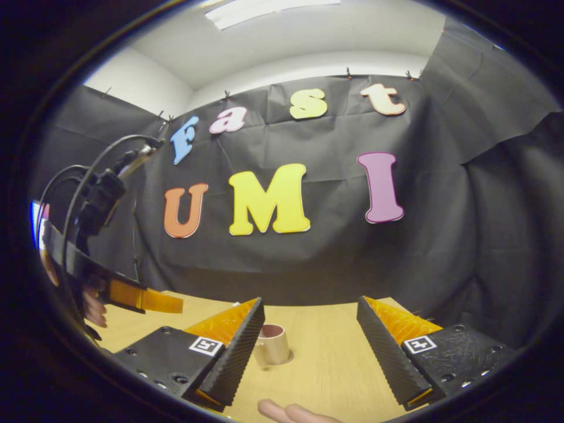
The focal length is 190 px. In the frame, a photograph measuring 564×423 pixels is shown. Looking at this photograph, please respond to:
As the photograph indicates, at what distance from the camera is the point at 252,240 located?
31.39 inches

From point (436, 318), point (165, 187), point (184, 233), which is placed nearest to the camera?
point (436, 318)

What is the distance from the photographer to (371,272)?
631 millimetres

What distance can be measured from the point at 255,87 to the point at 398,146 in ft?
3.527

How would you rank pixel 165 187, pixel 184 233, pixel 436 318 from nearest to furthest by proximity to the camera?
pixel 436 318, pixel 184 233, pixel 165 187

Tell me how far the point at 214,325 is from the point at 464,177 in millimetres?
950

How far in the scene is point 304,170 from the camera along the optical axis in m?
0.780

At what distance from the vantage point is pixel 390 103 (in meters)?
0.700

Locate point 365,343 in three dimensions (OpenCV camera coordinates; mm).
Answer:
(204, 406, 347)

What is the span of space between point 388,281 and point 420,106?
0.998 metres

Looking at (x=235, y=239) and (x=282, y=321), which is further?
(x=235, y=239)

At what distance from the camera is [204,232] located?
34.85 inches

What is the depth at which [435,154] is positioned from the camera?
58.0 cm

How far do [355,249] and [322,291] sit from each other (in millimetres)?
239

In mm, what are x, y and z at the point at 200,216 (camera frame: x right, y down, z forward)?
(-433, 27, 921)

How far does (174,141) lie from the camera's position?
119.8 cm

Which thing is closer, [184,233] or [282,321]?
[282,321]

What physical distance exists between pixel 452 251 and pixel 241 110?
1.421m

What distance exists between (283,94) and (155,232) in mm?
1250

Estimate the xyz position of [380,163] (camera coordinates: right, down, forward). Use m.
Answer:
(0.384, -0.220, 0.647)

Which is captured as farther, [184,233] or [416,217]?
[184,233]

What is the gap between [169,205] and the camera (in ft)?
3.328

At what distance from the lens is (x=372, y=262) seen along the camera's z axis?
63.1 cm
